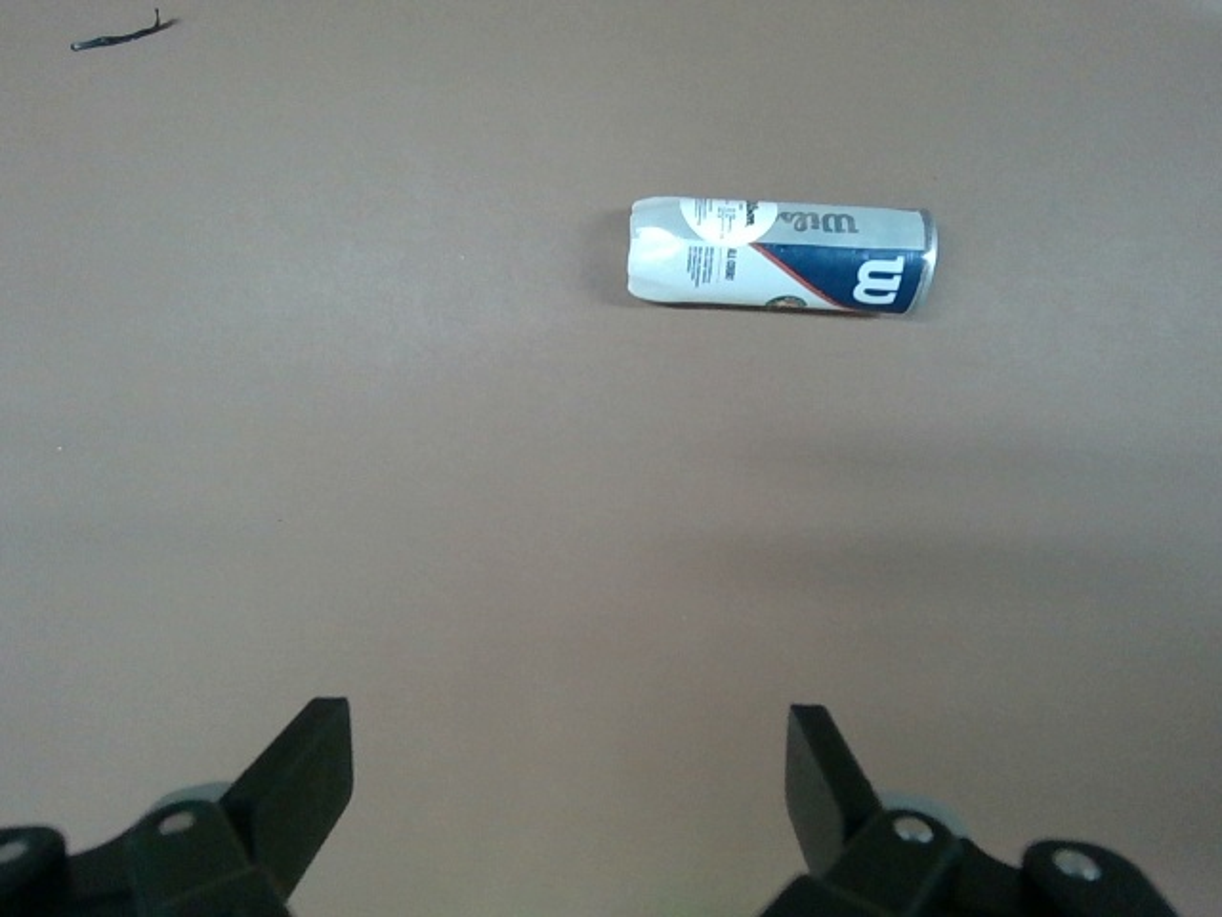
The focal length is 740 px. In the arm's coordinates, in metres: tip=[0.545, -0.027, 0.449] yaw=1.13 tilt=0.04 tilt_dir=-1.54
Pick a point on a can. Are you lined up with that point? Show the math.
Can: at (697, 249)
Going straight down, the gripper lands at: (626, 482)
Offset right in the image ~ 0.056 m
Offset up in the image ~ 0.175 m
Image right, in the arm's axes = (cos(yaw), sin(yaw)) = (cos(1.13), sin(1.13)) = (0.427, 0.904)
Image up, in the arm's axes = (-sin(yaw), cos(yaw)) = (-0.904, 0.427)
Move = offset right * image right + offset up * image up = 0.056 * (0.427, 0.904) + 0.175 * (-0.904, 0.427) = (-0.134, 0.125) m
Goal = tip + move = (0.545, -0.027) + (-0.134, 0.125) = (0.411, 0.098) m
Length of the move = sqrt((-0.134)**2 + 0.125**2) = 0.183 m
Lined up (within 0.02 m)? 0.183 >= 0.02, so no
